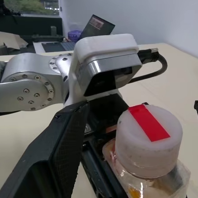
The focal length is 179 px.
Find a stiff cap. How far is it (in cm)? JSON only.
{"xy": [149, 135], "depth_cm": 9.3}
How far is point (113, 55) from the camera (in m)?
0.117
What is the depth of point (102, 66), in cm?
11.0
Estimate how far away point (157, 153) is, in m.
0.089
